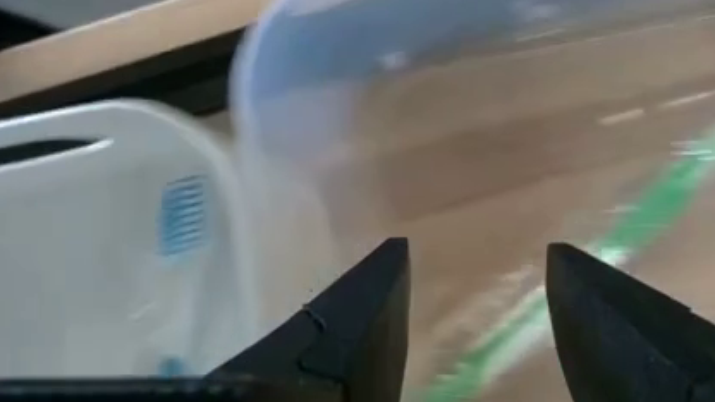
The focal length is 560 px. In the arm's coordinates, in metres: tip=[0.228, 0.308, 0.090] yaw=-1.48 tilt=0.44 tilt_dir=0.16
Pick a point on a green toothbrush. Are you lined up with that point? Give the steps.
Green toothbrush: at (628, 239)
Spot straight below the gripper: (466, 244)
Offset right in the picture: about 0.052 m
Offset up in the picture: about 0.002 m
Picture right, in the arm's axes = (cos(yaw), sin(yaw)) = (cos(-1.48), sin(-1.48)) = (0.091, -0.996)
Picture up, in the arm's axes = (-sin(yaw), cos(yaw)) = (0.996, 0.091)
Move = offset right * picture right + offset up * picture up = 0.052 * (0.091, -0.996) + 0.002 * (0.996, 0.091) = (0.007, -0.052) m
Goal = tip + move = (0.228, 0.308) + (0.007, -0.052) = (0.235, 0.256) m
Length of the move = sqrt(0.007^2 + (-0.052)^2) = 0.052 m
Lined up (within 0.02 m)? 0.052 >= 0.02, so no
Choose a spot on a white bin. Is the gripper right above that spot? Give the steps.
White bin: at (45, 224)
Spot straight below the gripper: (466, 244)
Offset right in the picture: about -0.147 m
Offset up in the picture: about 0.007 m
Picture right, in the arm's axes = (cos(yaw), sin(yaw)) = (cos(-1.48), sin(-1.48)) = (0.091, -0.996)
Picture up, in the arm's axes = (-sin(yaw), cos(yaw)) = (0.996, 0.091)
Move = offset right * picture right + offset up * picture up = -0.147 * (0.091, -0.996) + 0.007 * (0.996, 0.091) = (-0.006, 0.147) m
Goal = tip + move = (0.228, 0.308) + (-0.006, 0.147) = (0.222, 0.455) m
Length of the move = sqrt((-0.006)^2 + 0.147^2) = 0.147 m
Lined up (within 0.02 m)? 0.147 >= 0.02, so no
